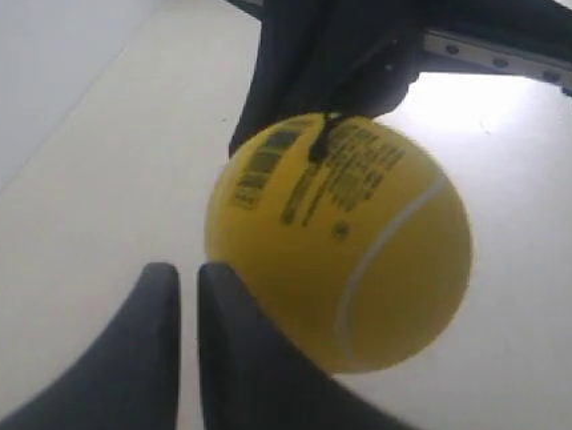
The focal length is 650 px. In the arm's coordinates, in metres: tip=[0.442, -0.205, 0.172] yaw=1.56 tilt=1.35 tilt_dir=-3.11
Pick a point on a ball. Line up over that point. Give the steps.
Ball: at (301, 238)
Going straight down, the gripper lands: below the picture
Gap right in the picture ≈ 0.022 m
Gap up in the picture ≈ 0.018 m
Picture right, in the arm's axes = (cos(yaw), sin(yaw)) = (cos(1.56), sin(1.56)) = (0.011, 1.000)
Picture up, in the arm's axes = (-sin(yaw), cos(yaw)) = (-1.000, 0.011)
Move = gap right · picture right + gap up · picture up = 0.022 · (0.011, 1.000) + 0.018 · (-1.000, 0.011) = (-0.018, 0.022) m
Target = tip + move = (0.442, -0.205) + (-0.018, 0.022) = (0.424, -0.183) m
Distance to move = √((-0.018)² + 0.022²) = 0.028 m
Lined up already (within 0.02 m)? 0.028 ≥ 0.02, so no
